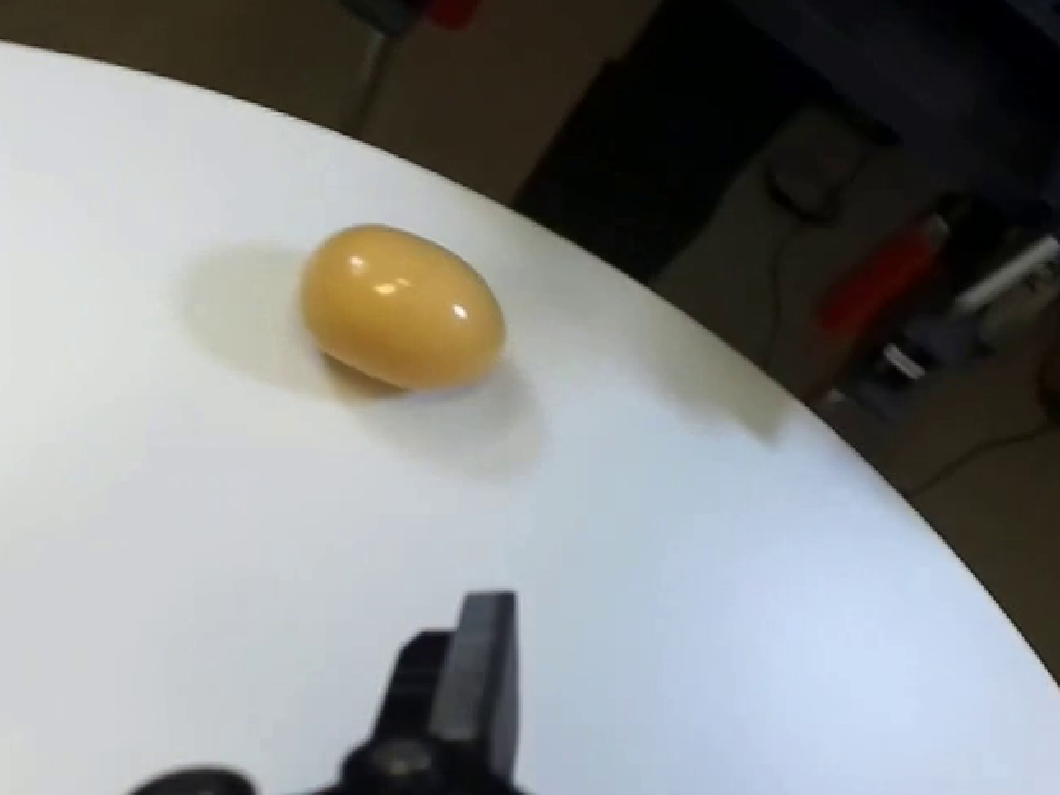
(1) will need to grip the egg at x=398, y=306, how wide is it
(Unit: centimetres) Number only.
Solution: 4.3
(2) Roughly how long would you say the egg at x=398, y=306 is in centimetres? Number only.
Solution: 6.1
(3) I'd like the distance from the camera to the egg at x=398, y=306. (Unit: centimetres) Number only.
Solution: 34.7
